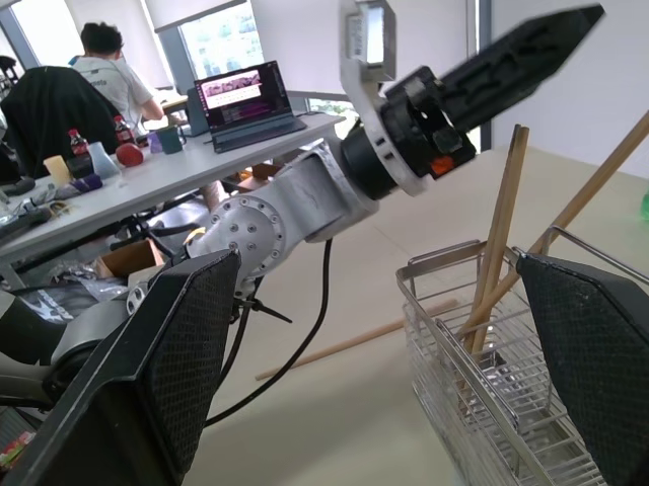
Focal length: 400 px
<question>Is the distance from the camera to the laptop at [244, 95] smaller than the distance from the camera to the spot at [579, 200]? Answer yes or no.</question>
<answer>no</answer>
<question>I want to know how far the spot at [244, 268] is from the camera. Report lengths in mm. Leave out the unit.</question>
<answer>264</answer>
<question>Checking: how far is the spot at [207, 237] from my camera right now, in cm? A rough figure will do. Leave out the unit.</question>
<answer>27</answer>
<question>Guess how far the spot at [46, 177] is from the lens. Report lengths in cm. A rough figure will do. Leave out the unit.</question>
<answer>146</answer>
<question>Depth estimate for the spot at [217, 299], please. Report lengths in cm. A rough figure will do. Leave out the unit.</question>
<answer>9</answer>
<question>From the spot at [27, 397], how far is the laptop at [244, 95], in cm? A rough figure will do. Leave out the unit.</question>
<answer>132</answer>
